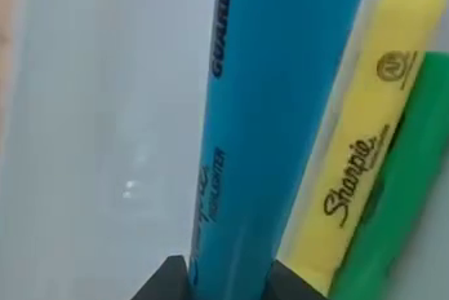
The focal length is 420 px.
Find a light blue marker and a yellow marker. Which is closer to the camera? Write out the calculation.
Light blue marker: pixel (285, 7), depth ≈ 4.7 cm
Yellow marker: pixel (408, 10), depth ≈ 12.0 cm
Comparison: 4.7 < 12.0
Closer: light blue marker
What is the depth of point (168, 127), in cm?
15.6
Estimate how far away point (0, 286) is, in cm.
17.7
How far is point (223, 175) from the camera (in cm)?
6.5
